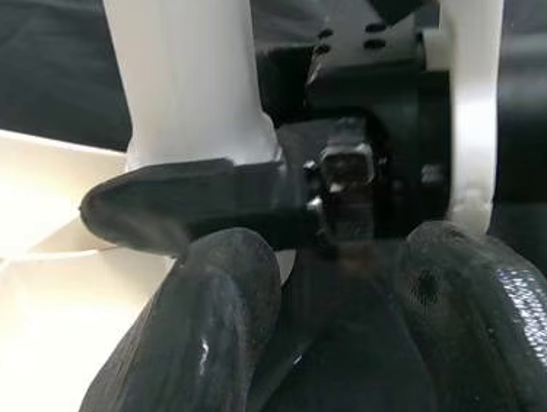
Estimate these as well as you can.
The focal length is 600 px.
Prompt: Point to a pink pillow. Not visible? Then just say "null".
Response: null

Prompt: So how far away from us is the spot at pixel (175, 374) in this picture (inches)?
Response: 2.4 inches, roughly.

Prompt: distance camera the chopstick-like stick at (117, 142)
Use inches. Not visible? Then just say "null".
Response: null

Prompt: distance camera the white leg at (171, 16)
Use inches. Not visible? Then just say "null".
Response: I'd estimate 5.7 inches.

